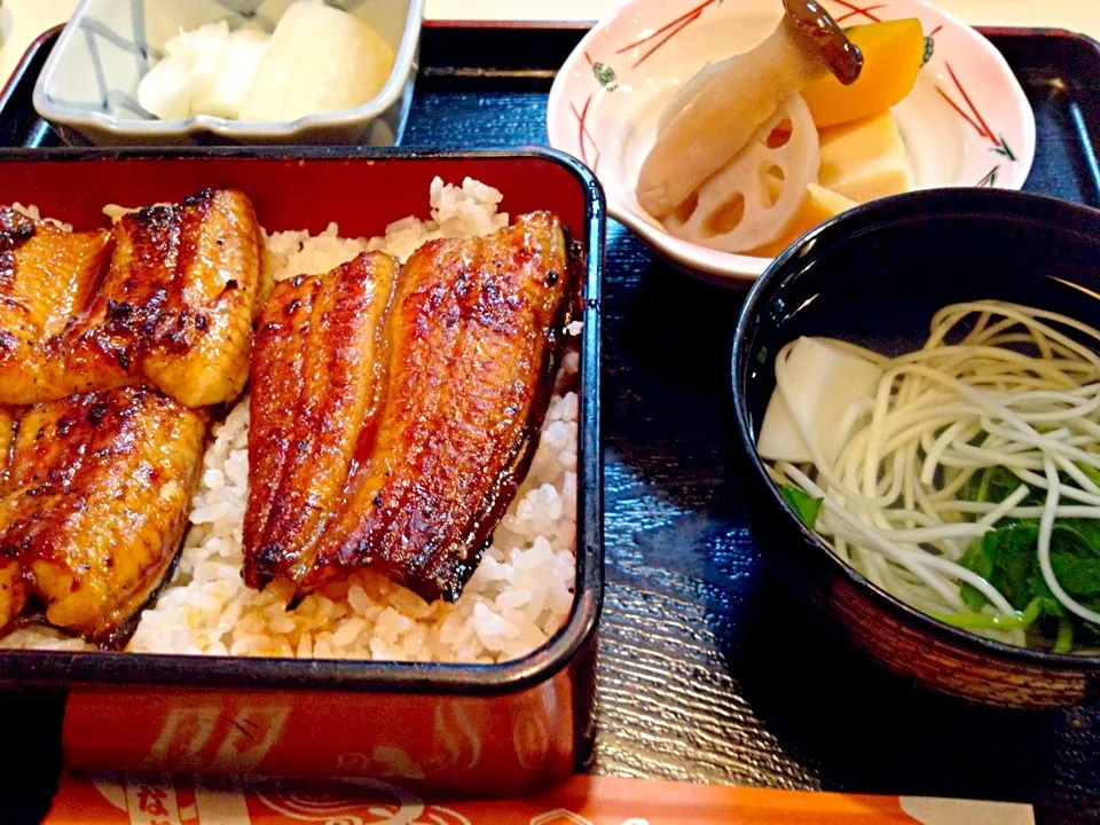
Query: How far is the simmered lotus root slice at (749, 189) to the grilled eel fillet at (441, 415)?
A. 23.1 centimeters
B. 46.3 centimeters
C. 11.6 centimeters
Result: C
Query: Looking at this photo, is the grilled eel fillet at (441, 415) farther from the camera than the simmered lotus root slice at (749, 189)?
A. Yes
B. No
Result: B
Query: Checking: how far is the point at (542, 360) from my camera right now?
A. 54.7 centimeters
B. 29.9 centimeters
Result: B
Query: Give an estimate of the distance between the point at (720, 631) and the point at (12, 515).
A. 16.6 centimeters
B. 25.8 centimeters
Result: A
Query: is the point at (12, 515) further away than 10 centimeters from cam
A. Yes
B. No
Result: A
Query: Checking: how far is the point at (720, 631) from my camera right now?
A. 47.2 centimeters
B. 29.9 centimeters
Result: B
